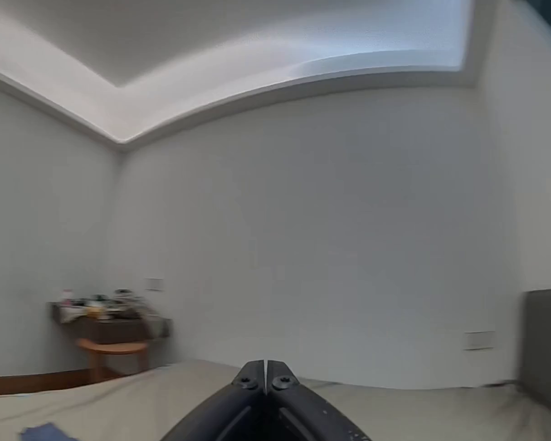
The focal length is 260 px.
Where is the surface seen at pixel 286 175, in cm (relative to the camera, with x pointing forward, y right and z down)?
(165.1, 7.0, -29.3)

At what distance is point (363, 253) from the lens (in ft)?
4.397

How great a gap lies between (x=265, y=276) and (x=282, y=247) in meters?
0.207

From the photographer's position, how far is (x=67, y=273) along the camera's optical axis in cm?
178.1

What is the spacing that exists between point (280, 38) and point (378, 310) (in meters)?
1.972

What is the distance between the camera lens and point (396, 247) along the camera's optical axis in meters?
1.283

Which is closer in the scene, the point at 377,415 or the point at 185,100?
the point at 377,415

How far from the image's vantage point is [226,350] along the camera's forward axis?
1483 mm

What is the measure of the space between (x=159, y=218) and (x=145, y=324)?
2.850 ft

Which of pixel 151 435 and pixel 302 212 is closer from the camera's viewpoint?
pixel 151 435

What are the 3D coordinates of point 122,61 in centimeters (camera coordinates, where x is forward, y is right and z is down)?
(168.7, -126.6, -139.1)

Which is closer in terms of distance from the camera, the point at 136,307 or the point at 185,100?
the point at 136,307

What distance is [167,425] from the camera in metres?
0.638

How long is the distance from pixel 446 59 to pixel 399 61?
14.60 inches

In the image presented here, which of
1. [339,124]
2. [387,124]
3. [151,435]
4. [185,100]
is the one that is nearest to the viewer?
[151,435]

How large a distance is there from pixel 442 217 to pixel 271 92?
1.406 meters

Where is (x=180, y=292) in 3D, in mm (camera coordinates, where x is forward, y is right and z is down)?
(1729, -692, 513)

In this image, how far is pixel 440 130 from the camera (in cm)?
134.9

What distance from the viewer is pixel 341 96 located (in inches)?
65.92

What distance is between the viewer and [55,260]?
168.8cm

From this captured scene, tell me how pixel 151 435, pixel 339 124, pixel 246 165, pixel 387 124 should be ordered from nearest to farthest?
1. pixel 151 435
2. pixel 387 124
3. pixel 339 124
4. pixel 246 165

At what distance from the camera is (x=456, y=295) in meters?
1.087

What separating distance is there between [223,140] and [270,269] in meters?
1.082
